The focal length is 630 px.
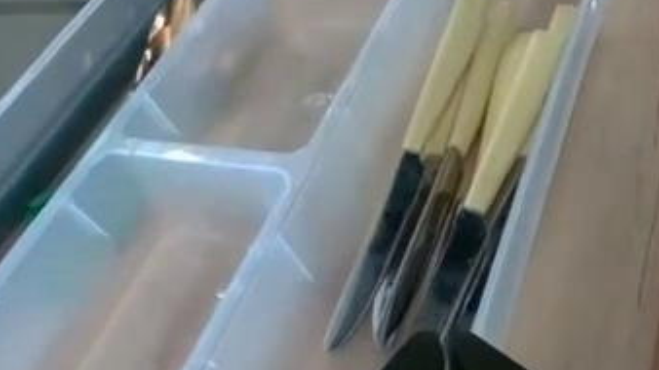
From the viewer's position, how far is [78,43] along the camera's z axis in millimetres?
454

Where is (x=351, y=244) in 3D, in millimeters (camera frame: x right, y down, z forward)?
(11, 29, 306)

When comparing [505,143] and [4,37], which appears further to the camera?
[4,37]

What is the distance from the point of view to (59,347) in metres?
0.324

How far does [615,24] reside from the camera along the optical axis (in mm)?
357

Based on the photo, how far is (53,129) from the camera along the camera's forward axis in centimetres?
44.0

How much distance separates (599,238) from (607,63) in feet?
0.388

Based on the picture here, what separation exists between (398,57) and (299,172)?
0.098m

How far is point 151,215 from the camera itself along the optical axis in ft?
1.172

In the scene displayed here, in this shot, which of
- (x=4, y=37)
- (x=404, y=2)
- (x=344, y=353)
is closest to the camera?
(x=344, y=353)

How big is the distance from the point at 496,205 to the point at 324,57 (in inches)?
7.39

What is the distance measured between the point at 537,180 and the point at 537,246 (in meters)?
0.051

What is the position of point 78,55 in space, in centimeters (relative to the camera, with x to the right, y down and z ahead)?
(-16.8, -8.6, 45.4)

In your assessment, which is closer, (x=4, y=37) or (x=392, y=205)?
(x=392, y=205)

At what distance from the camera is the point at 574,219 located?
0.281 m

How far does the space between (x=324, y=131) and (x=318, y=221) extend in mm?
41

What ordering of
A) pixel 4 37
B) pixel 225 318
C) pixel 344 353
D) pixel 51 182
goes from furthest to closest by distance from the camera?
pixel 4 37 > pixel 51 182 > pixel 344 353 > pixel 225 318

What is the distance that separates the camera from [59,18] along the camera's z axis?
269.9 centimetres

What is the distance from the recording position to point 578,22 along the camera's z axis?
284 millimetres

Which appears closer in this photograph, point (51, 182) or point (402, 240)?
point (402, 240)

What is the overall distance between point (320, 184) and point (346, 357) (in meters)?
0.078

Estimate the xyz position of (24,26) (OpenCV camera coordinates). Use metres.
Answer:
(-1.226, -0.634, 2.755)

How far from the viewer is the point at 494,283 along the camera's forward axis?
0.691 feet
